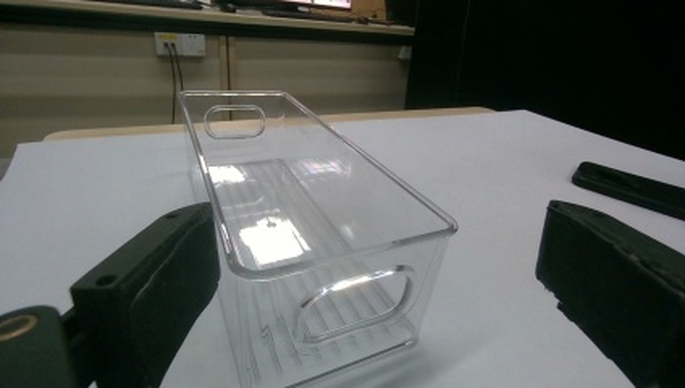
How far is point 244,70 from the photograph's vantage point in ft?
4.95

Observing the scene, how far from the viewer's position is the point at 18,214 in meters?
0.27

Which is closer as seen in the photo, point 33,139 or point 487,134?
point 487,134

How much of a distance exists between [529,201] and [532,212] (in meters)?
0.03

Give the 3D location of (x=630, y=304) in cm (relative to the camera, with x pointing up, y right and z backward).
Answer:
(-2.1, 5.5, -6.6)

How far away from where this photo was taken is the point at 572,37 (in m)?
1.08

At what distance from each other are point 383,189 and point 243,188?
0.547 feet

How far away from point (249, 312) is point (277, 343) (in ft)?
0.08

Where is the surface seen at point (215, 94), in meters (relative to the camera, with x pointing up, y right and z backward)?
(0.090, -0.116, -0.317)

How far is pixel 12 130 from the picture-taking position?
1185 mm

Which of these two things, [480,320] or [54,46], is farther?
[54,46]

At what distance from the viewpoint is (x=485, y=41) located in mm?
1398

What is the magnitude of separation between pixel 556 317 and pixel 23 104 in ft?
5.19

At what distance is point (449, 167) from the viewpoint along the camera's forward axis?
41.6 cm

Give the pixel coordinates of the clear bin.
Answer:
(315, 235)

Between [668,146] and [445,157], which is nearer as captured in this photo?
[445,157]

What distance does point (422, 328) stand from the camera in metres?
0.20

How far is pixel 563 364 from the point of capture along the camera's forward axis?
18.8 cm
